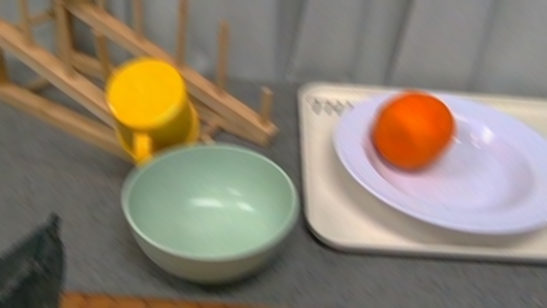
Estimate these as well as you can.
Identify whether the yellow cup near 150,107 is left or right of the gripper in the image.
Left.
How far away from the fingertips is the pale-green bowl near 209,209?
Something like 423 millimeters.
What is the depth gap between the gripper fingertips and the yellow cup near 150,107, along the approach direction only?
Still 364 millimeters.
